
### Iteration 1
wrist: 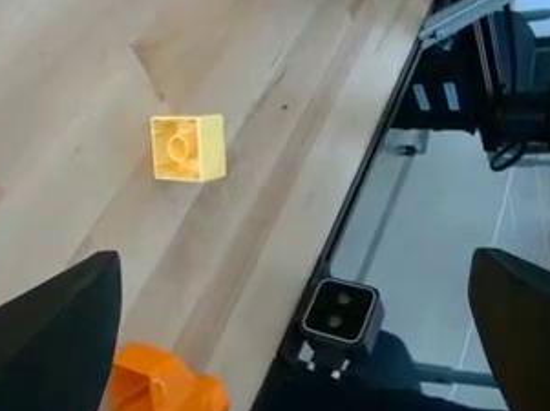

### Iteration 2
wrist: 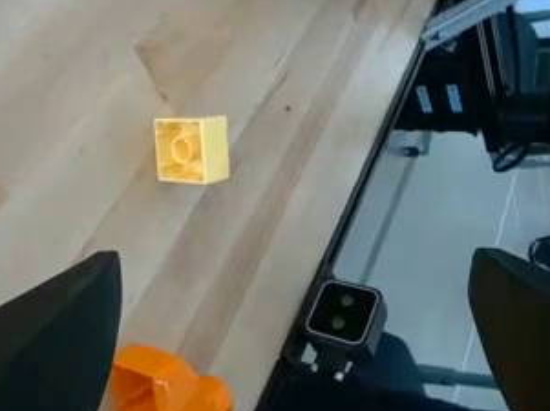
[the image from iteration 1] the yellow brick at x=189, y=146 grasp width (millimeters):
39
